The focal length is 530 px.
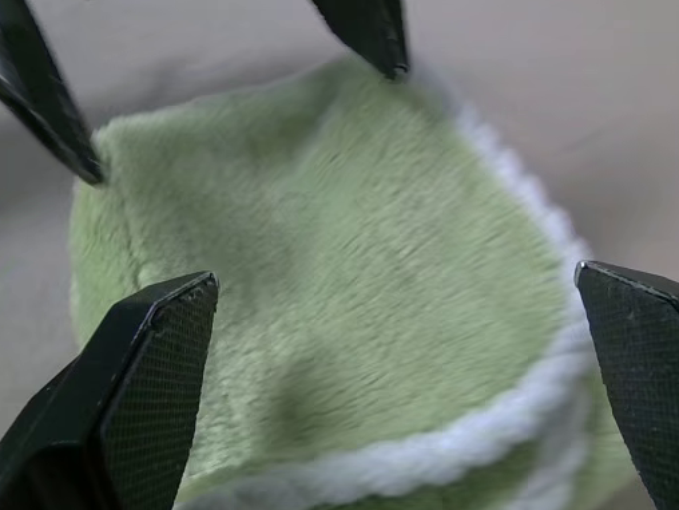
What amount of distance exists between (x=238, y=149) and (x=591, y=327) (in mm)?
113

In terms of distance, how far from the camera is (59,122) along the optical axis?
10.2cm

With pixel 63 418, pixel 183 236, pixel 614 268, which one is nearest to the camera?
pixel 63 418

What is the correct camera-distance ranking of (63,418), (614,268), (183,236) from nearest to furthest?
(63,418) → (614,268) → (183,236)

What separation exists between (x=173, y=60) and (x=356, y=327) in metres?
0.190

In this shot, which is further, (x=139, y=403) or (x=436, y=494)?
(x=436, y=494)

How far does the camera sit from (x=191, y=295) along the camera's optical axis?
0.293 ft

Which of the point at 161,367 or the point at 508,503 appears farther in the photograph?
the point at 508,503

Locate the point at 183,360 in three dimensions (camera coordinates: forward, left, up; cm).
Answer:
(8.4, 2.5, -1.7)

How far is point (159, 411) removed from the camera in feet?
0.239

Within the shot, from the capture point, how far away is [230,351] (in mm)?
130

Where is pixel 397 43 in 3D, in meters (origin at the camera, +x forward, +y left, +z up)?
(0.131, -0.015, 0.053)

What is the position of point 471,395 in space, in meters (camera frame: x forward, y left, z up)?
(0.110, -0.028, -0.029)

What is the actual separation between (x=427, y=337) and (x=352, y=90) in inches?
3.33

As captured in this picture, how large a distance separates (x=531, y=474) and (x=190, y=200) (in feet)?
0.356

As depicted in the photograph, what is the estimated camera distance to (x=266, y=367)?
0.125 metres

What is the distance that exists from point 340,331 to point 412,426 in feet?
0.101

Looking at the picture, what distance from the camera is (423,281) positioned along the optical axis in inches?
5.31

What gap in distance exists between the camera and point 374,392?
117mm

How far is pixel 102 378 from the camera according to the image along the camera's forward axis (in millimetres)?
64

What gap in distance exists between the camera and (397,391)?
116 millimetres

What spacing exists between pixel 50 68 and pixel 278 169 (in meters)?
0.073
